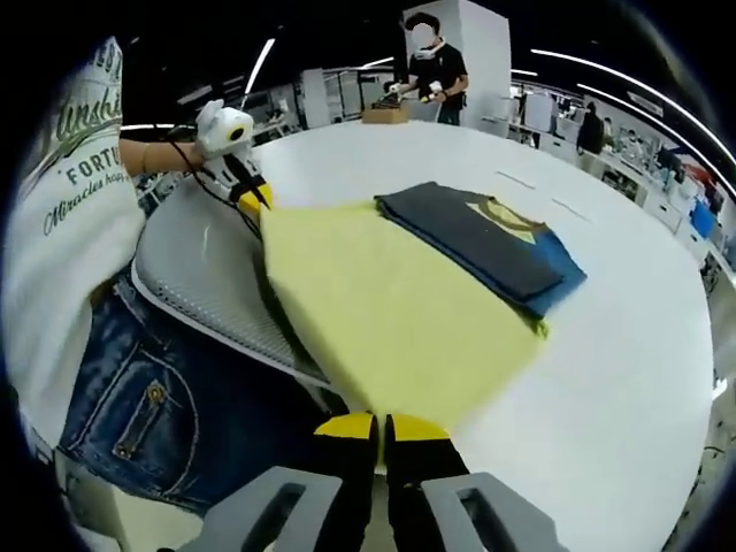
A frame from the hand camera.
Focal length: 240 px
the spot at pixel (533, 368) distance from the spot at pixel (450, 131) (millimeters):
1146
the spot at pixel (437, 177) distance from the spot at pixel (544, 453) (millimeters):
524
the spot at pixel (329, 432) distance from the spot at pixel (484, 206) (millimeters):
405
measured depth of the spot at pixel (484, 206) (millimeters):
367
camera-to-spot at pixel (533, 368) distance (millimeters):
174
